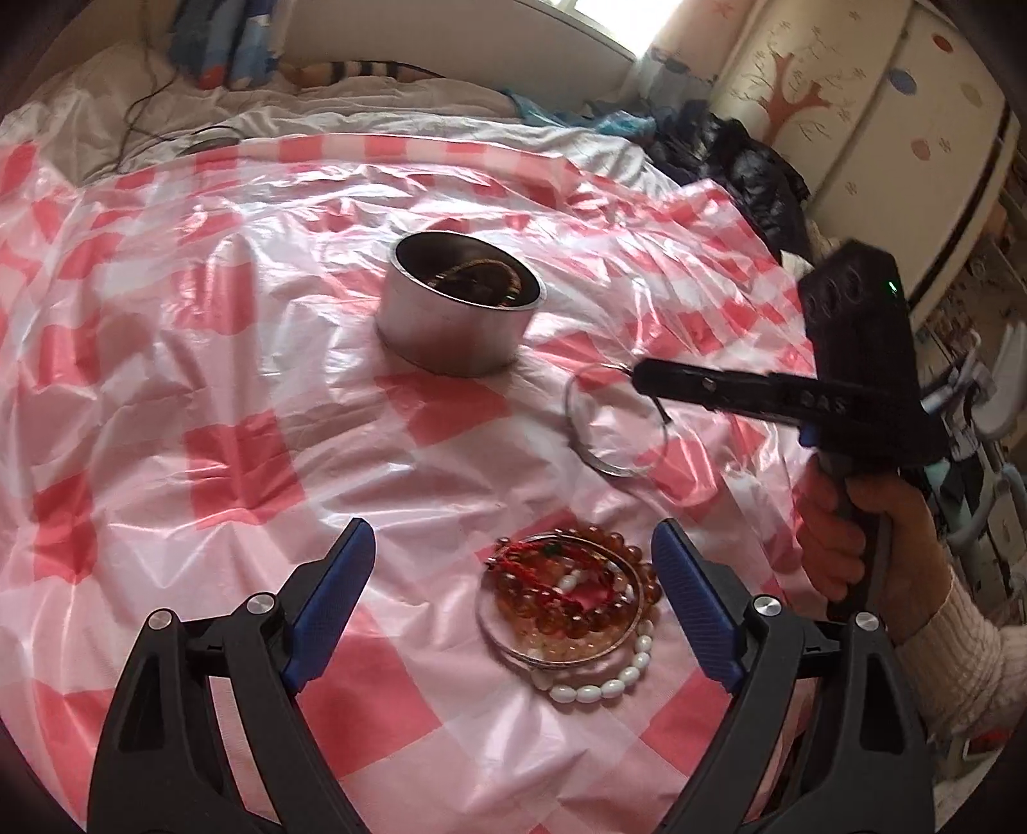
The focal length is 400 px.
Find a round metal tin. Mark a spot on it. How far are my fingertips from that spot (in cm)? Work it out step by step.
Where the fingertips would meet: at (509, 521), depth ~ 13.1 cm
Round metal tin: at (457, 306), depth ~ 19.6 cm
Ahead = object depth - fingertip depth = 19.6 - 13.1 = 6.5 cm
Right of the fingertips ~ -2.7 cm
Down from the fingertips ~ -9.2 cm
Straight-line distance = sqrt(ahead**2 + right**2 + down**2) = sqrt(6.5**2 + (-2.7)**2 + (-9.2)**2) = 11.6 cm
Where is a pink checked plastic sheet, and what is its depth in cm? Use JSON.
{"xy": [244, 385], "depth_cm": 16.7}
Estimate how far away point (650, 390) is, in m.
0.187
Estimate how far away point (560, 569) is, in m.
0.160
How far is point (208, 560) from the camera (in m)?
0.113
